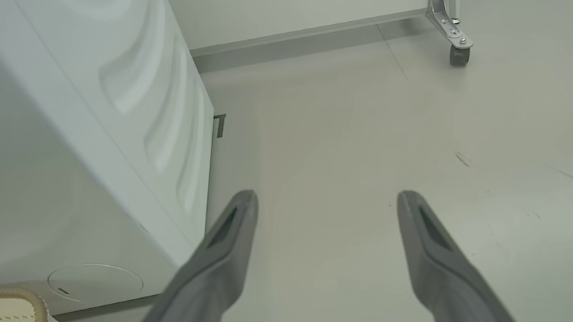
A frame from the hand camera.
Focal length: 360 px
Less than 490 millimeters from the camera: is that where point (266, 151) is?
nope
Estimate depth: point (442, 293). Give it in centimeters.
Close to 7.4 centimeters.
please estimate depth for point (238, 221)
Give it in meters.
It's 0.097 meters away.
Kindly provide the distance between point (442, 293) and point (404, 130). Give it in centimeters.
Looks like 67.6 centimeters.
